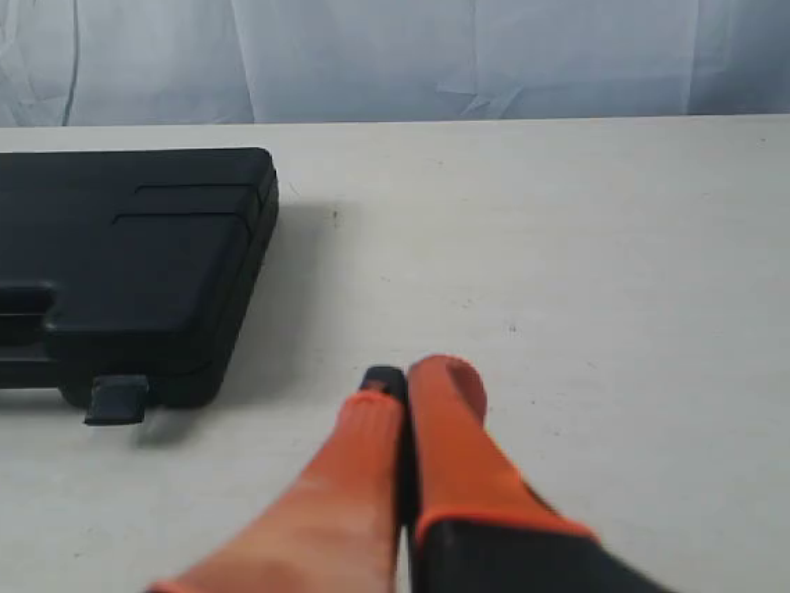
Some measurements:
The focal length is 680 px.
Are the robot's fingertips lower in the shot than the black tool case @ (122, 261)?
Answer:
yes
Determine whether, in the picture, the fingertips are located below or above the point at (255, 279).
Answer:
below
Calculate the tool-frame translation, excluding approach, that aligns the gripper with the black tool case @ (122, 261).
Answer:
left 158 mm and down 80 mm
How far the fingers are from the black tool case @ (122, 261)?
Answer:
312 mm
